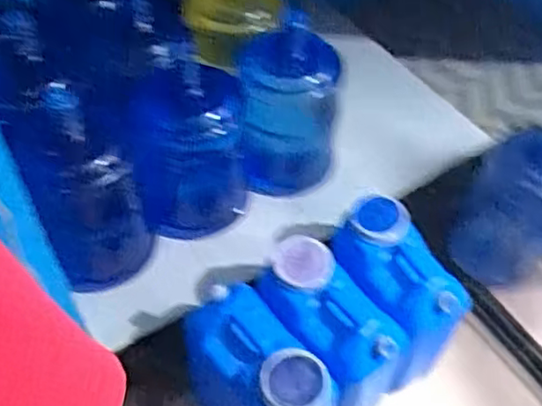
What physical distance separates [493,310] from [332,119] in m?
0.610

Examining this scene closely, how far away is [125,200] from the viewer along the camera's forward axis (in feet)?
4.420

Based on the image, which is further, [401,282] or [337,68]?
[337,68]

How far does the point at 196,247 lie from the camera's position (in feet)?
5.257

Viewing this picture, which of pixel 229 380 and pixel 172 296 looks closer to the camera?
pixel 229 380

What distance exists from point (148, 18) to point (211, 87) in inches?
7.82

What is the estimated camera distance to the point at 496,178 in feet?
5.017

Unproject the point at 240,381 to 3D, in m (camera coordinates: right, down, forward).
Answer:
(-0.056, 0.325, 1.196)

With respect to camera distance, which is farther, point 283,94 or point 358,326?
point 283,94

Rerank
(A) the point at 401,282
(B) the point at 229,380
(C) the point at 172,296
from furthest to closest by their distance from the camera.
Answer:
(C) the point at 172,296
(A) the point at 401,282
(B) the point at 229,380

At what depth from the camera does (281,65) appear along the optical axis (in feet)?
4.735

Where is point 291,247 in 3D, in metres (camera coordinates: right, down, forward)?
(0.041, 0.091, 1.332)

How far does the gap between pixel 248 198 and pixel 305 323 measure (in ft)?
1.387

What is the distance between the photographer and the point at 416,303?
134.7cm

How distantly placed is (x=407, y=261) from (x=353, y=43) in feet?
2.941

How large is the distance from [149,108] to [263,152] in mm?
296

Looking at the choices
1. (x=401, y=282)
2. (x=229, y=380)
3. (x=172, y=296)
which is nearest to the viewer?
(x=229, y=380)

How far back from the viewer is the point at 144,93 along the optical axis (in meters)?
1.423

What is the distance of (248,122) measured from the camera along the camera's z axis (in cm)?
149.4

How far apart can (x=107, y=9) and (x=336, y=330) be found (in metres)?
0.857

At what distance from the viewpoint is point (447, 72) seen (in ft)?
6.845

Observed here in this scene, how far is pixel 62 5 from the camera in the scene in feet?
4.803

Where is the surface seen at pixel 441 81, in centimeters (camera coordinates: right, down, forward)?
(56.2, -40.0, 212.3)
